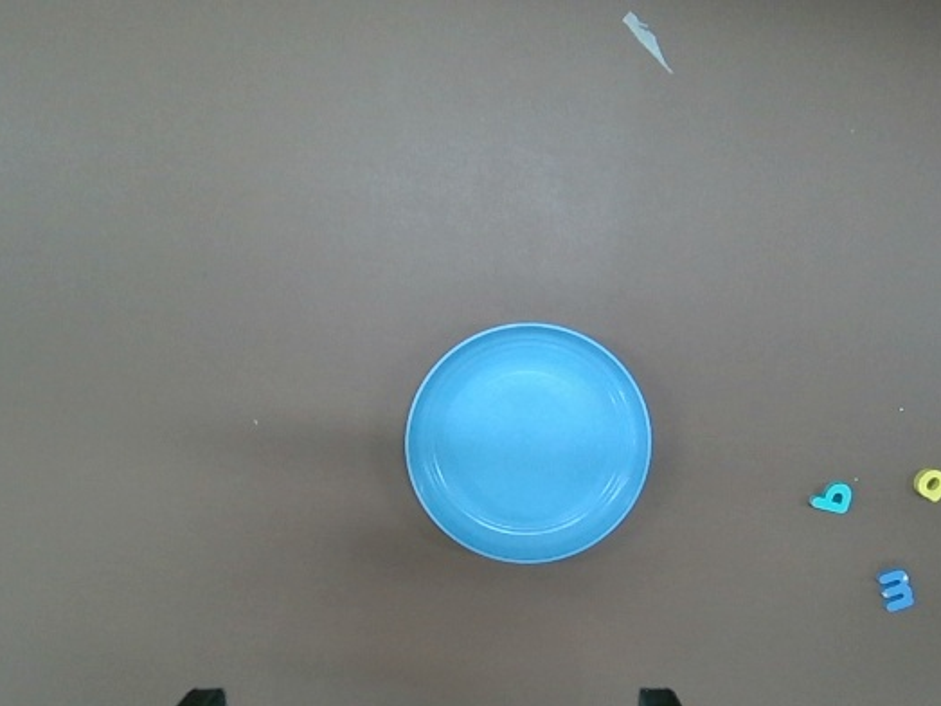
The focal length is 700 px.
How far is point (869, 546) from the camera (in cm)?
60.1
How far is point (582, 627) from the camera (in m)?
0.614
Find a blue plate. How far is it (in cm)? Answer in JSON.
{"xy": [528, 431], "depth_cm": 57.4}
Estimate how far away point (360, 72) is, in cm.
52.7
